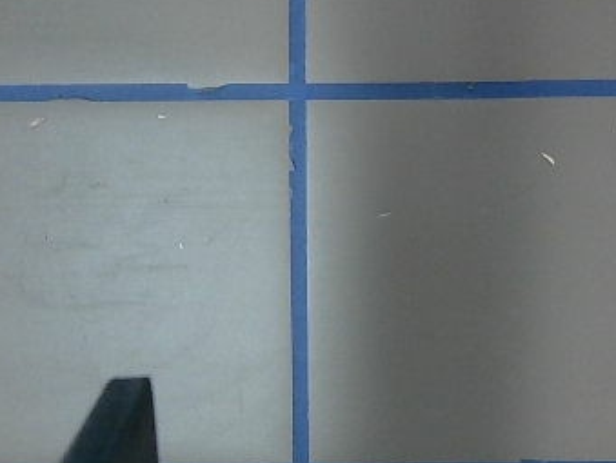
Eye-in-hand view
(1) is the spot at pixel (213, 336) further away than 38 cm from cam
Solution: Yes
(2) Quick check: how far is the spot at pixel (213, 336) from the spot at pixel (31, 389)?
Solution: About 11.8 cm
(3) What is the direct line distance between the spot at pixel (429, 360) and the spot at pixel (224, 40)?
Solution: About 22.8 cm
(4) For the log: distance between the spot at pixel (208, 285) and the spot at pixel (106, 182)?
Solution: About 8.6 cm
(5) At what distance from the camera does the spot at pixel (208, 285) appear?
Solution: About 51.7 cm
